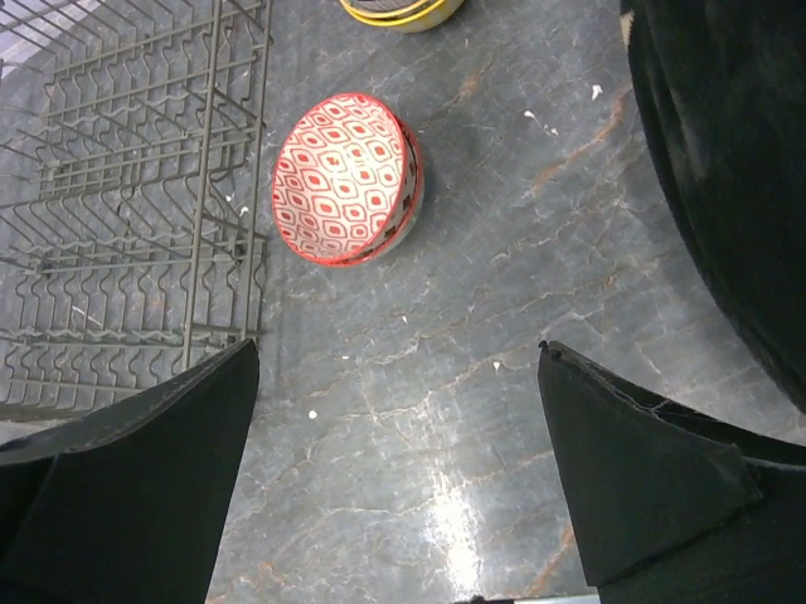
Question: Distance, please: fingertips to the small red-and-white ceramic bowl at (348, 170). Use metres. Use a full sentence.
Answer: The distance separating the small red-and-white ceramic bowl at (348, 170) from the fingertips is 0.267 metres.

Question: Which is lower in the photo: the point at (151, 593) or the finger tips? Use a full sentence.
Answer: The point at (151, 593) is lower in the photo.

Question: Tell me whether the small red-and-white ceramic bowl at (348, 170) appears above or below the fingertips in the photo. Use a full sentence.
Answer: In the photo, the small red-and-white ceramic bowl at (348, 170) is above the fingertips.

